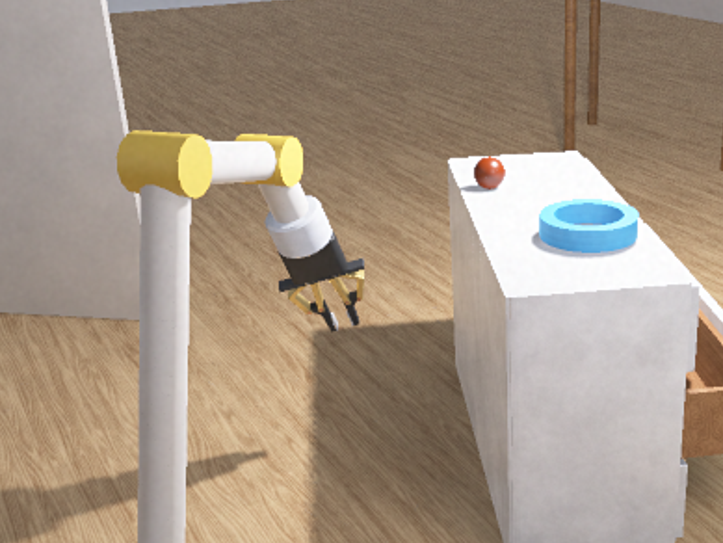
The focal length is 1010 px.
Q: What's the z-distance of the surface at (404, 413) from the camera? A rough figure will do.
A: 138 centimeters
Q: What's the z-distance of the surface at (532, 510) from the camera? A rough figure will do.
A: 103 centimeters
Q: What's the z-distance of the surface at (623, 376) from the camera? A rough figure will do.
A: 98 centimeters
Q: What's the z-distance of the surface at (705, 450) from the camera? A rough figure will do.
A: 102 centimeters
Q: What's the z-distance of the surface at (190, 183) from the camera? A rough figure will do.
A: 88 centimeters
